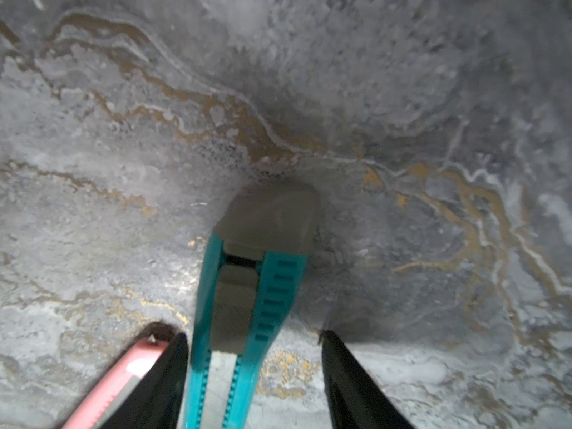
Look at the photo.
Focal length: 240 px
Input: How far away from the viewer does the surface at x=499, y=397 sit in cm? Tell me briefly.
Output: It's about 11.3 cm away.
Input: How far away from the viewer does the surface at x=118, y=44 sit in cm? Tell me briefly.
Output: It's about 6.9 cm away.
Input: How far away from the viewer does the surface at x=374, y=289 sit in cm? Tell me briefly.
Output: It's about 9.7 cm away.
